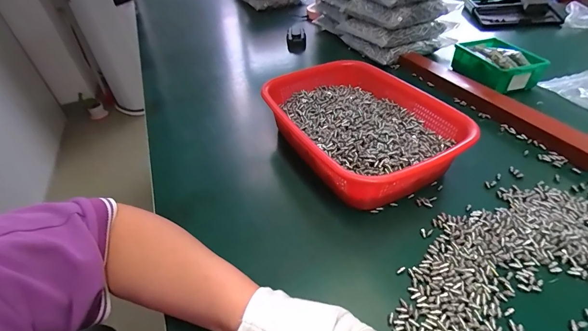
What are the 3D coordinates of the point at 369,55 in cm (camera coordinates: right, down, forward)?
(17.5, -25.6, 69.5)

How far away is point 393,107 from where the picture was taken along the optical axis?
0.47 meters

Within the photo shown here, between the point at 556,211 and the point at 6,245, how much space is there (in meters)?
0.53

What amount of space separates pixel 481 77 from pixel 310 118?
359 mm

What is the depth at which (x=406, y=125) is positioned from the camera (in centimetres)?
43.6

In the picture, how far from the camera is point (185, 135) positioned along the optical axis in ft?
1.76

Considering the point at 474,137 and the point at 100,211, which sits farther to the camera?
the point at 474,137

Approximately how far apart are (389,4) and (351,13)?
0.15 m

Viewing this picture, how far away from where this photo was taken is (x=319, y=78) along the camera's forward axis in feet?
1.75

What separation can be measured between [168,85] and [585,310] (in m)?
0.77

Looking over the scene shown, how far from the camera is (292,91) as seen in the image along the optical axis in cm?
51.8

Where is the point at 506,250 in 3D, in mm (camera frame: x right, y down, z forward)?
(224, 89, 315)

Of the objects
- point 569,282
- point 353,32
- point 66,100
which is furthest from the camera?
point 66,100

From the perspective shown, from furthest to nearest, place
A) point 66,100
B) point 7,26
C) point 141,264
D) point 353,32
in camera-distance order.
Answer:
point 66,100 > point 7,26 > point 353,32 > point 141,264

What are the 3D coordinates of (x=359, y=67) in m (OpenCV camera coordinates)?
(0.114, -0.171, 0.520)

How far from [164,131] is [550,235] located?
0.56 metres

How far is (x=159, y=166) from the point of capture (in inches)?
22.19

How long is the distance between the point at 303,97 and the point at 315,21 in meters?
0.54

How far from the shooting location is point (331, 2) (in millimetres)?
789

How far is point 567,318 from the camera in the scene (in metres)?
0.27

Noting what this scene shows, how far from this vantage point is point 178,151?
0.55m

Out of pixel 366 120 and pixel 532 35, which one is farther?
pixel 532 35

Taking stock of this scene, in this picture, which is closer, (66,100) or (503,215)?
(503,215)
